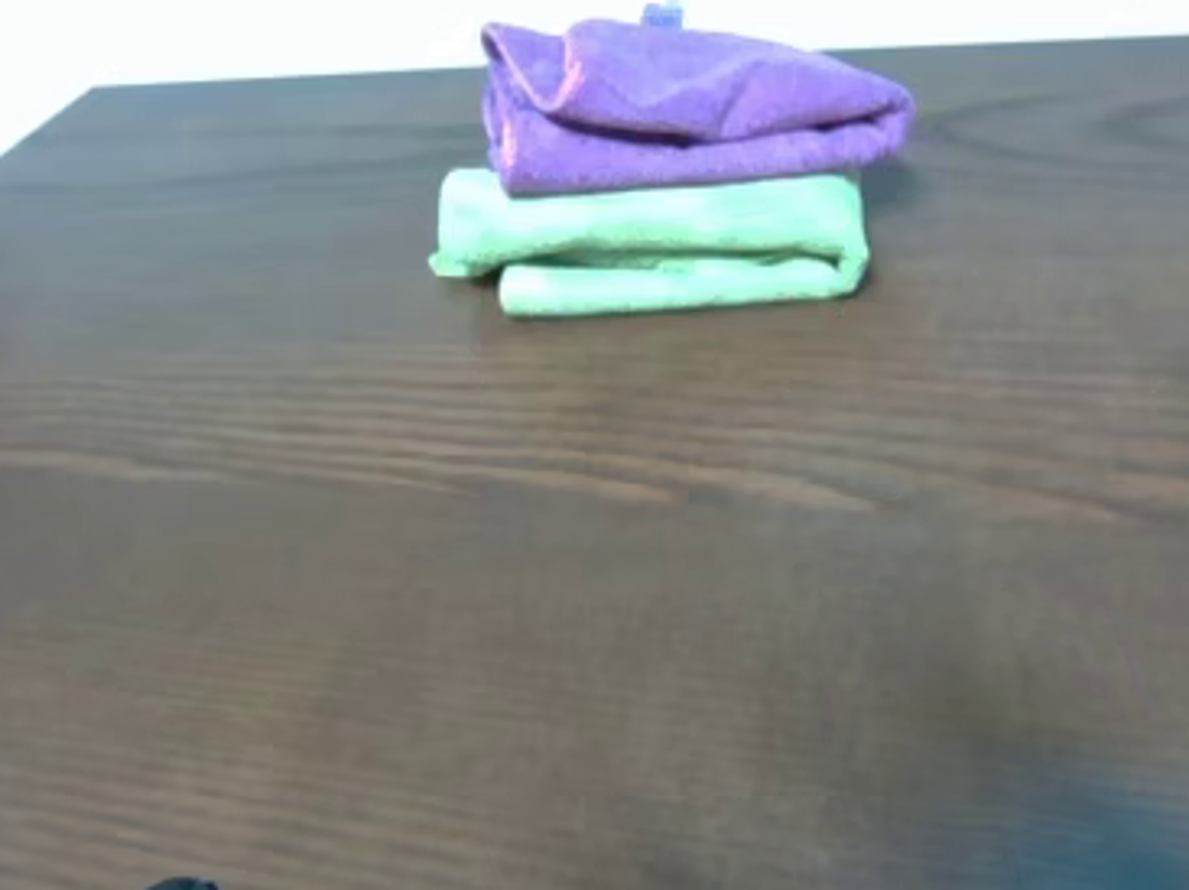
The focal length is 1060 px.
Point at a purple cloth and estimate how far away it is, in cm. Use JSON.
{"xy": [628, 105], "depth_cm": 36.6}
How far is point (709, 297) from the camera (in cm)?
39.8
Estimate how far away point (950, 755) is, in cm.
25.6
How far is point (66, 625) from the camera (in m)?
0.33
